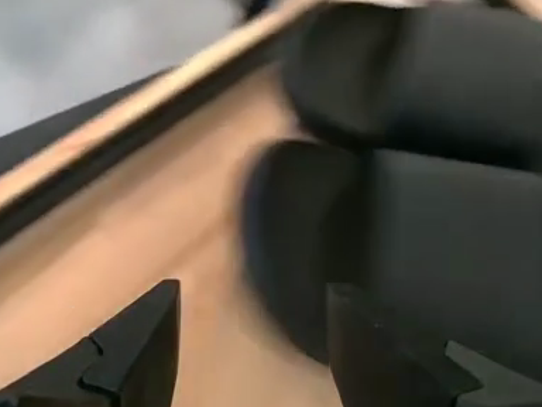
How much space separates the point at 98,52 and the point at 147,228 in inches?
45.85

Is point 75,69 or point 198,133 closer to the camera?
point 198,133

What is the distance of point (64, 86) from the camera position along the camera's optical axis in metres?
1.261

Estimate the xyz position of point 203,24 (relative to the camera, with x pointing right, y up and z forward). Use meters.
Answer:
(-0.223, 0.582, 1.504)

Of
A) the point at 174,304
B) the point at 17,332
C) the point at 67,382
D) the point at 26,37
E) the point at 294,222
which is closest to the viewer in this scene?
the point at 67,382

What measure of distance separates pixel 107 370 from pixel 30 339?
290mm

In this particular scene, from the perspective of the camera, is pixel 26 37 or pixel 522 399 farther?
pixel 26 37

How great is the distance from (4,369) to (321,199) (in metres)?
0.242

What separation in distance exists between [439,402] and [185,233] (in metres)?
0.315

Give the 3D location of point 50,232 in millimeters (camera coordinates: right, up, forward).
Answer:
(-168, -22, 330)

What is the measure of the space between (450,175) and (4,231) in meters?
0.294

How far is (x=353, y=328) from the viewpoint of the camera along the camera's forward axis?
9.0cm

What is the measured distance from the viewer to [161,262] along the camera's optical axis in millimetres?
350

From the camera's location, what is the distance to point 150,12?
4.765ft

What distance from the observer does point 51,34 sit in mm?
1308

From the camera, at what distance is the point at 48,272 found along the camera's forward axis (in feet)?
1.051

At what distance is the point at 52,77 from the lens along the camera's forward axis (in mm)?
1260

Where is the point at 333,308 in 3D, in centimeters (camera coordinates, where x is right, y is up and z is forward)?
(1.3, -2.3, 10.0)

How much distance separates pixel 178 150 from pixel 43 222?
126 mm

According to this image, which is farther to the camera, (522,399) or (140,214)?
(140,214)

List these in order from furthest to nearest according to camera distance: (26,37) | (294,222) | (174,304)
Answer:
(26,37) > (294,222) > (174,304)

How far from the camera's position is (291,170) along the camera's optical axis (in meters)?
0.232

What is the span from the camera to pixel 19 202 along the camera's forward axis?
0.318 meters
